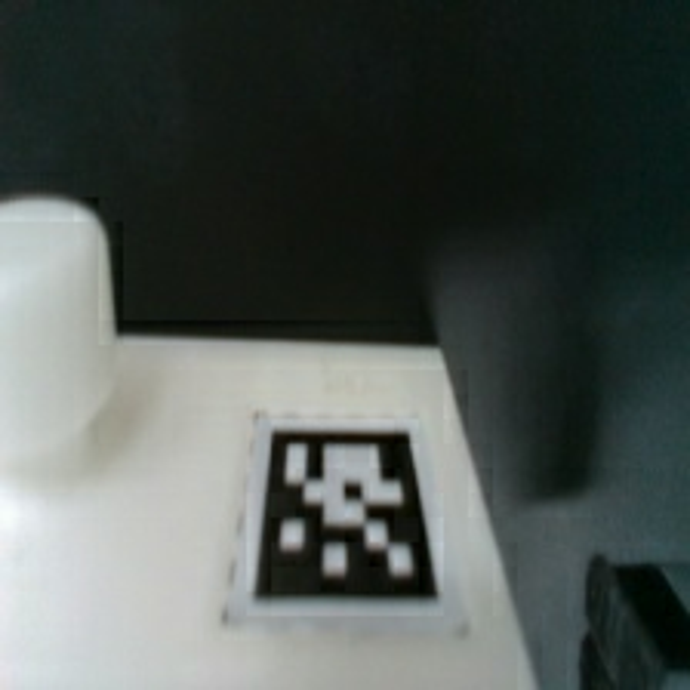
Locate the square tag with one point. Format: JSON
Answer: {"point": [340, 509]}
